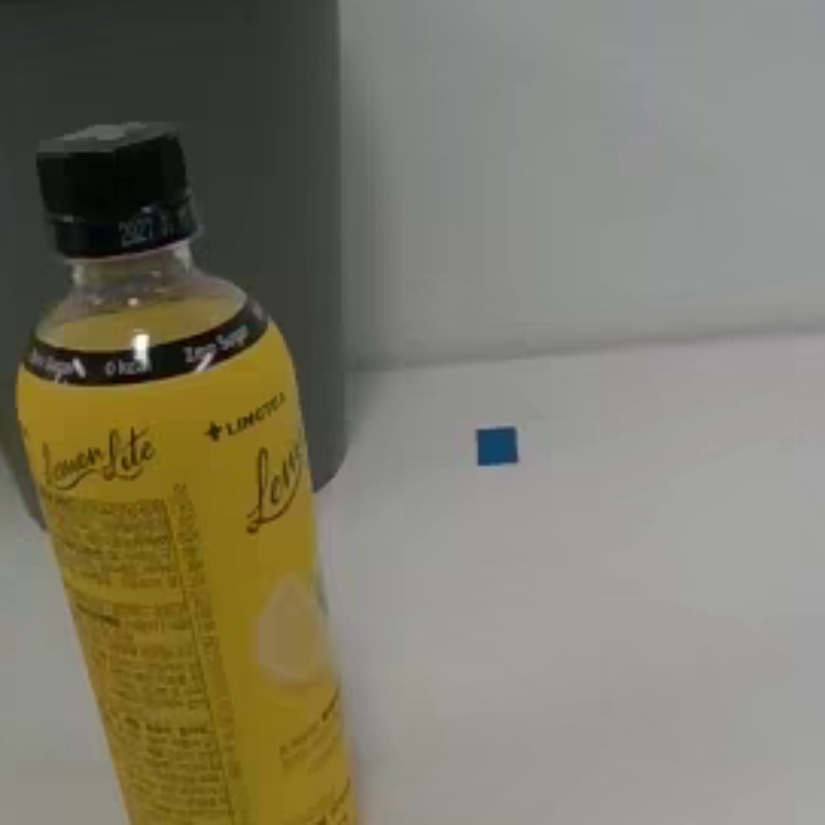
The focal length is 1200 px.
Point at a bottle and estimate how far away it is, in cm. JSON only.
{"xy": [165, 449], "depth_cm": 24.7}
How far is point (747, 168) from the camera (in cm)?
59.2
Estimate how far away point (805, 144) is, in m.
0.58
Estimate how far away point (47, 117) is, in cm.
40.1
